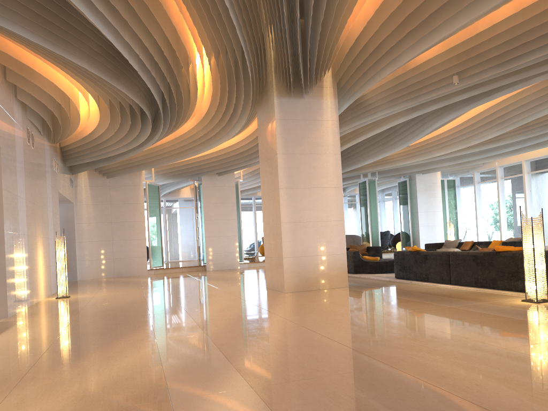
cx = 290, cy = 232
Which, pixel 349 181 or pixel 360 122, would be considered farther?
pixel 349 181

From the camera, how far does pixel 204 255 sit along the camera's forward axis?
17879mm

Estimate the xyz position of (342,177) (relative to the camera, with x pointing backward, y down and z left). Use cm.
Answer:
(-2026, -235, -223)

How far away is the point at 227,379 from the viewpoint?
3.22 metres

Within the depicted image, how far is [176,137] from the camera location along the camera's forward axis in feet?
42.4

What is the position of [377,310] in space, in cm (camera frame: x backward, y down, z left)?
(-590, 96, -108)

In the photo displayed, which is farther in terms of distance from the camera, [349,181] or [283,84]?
[349,181]

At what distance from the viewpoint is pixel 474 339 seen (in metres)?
4.01

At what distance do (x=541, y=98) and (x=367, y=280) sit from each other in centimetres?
562

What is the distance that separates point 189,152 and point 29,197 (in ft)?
17.0

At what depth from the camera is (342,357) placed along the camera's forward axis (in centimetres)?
363

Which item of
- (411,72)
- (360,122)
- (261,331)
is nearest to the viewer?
(261,331)

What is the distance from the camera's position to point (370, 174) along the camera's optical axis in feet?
66.8

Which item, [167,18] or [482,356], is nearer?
[482,356]

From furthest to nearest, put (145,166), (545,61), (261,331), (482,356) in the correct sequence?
(145,166)
(545,61)
(261,331)
(482,356)

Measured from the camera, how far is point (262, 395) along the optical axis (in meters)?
2.83

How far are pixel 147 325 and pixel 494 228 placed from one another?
1759 cm

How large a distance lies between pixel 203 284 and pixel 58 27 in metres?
6.58

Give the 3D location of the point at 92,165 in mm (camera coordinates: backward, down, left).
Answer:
(-14605, -2070, 6097)

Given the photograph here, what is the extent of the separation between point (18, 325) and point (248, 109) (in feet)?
18.5

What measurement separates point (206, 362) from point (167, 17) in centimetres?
504

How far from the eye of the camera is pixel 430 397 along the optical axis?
2641 mm

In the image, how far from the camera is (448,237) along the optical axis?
16917 millimetres
